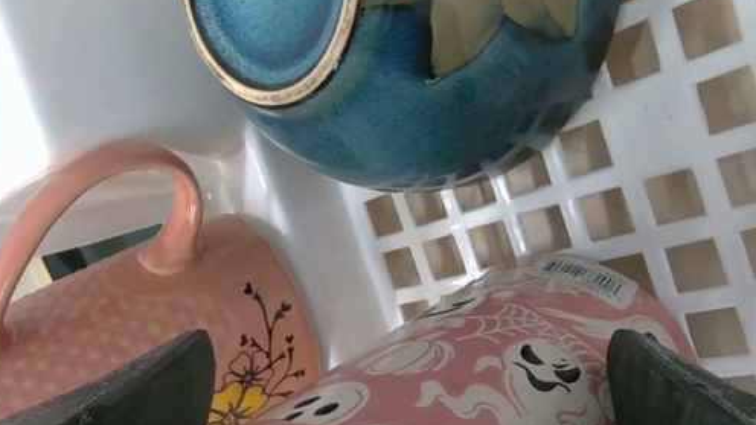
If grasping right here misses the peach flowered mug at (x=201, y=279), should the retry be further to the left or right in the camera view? left
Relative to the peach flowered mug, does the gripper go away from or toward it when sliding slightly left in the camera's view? toward
